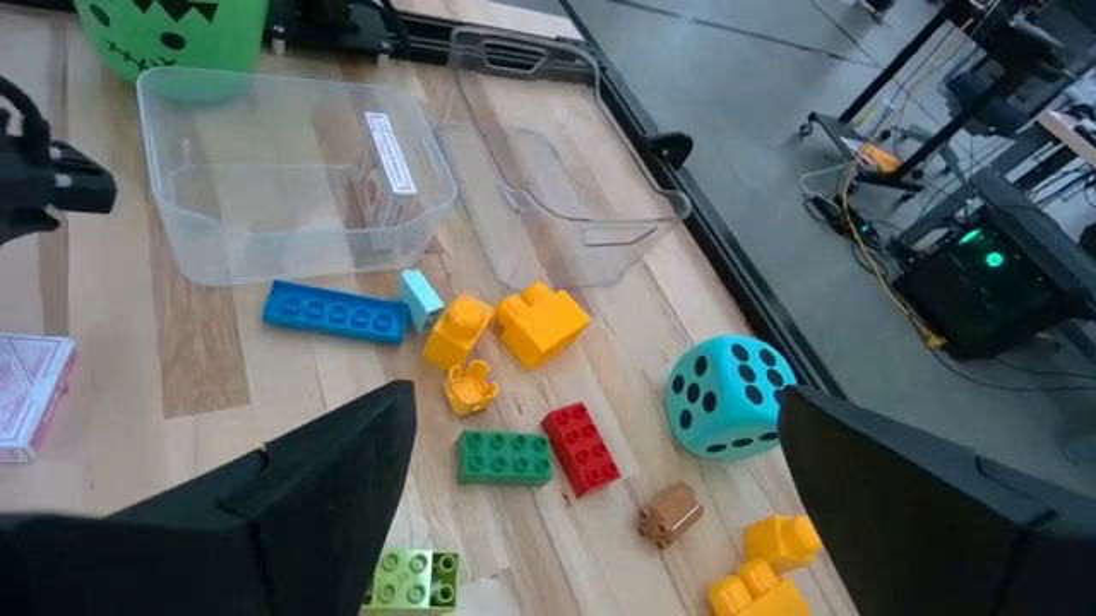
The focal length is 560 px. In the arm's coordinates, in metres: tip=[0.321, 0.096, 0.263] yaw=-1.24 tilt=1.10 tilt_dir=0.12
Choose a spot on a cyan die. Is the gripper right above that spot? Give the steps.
Cyan die: pixel (728, 377)
Spot straight below the gripper: below the picture
Offset right in the picture ≈ 0.225 m
Offset up in the picture ≈ 0.186 m
Picture right, in the arm's axes = (cos(yaw), sin(yaw)) = (cos(-1.24), sin(-1.24)) = (0.325, -0.946)
Picture up, in the arm's axes = (-sin(yaw), cos(yaw)) = (0.946, 0.325)
Move = offset right · picture right + offset up · picture up = 0.225 · (0.325, -0.946) + 0.186 · (0.946, 0.325) = (0.249, -0.152) m
New position = tip + move = (0.321, 0.096) + (0.249, -0.152) = (0.570, -0.056) m
Distance to move = √(0.249² + (-0.152)²) = 0.292 m
Lined up (within 0.02 m)? 0.292 ≥ 0.02, so no
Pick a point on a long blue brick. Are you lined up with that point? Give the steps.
Long blue brick: pixel (314, 308)
Spot straight below the gripper: below the picture
Offset right in the picture ≈ -0.088 m
Offset up in the picture ≈ 0.206 m
Picture right, in the arm's axes = (cos(yaw), sin(yaw)) = (cos(-1.24), sin(-1.24)) = (0.325, -0.946)
Picture up, in the arm's axes = (-sin(yaw), cos(yaw)) = (0.946, 0.325)
Move = offset right · picture right + offset up · picture up = -0.088 · (0.325, -0.946) + 0.206 · (0.946, 0.325) = (0.166, 0.150) m
New position = tip + move = (0.321, 0.096) + (0.166, 0.150) = (0.487, 0.246) m
Distance to move = √(0.166² + 0.150²) = 0.224 m
Lined up (within 0.02 m)? 0.224 ≥ 0.02, so no
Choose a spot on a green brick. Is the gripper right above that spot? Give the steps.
Green brick: pixel (500, 456)
Spot straight below the gripper: below the picture
Offset right in the picture ≈ 0.058 m
Offset up in the picture ≈ 0.114 m
Picture right, in the arm's axes = (cos(yaw), sin(yaw)) = (cos(-1.24), sin(-1.24)) = (0.325, -0.946)
Picture up, in the arm's axes = (-sin(yaw), cos(yaw)) = (0.946, 0.325)
Move = offset right · picture right + offset up · picture up = 0.058 · (0.325, -0.946) + 0.114 · (0.946, 0.325) = (0.127, -0.018) m
New position = tip + move = (0.321, 0.096) + (0.127, -0.018) = (0.448, 0.078) m
Distance to move = √(0.127² + (-0.018)²) = 0.128 m
Lined up (within 0.02 m)? 0.128 ≥ 0.02, so no
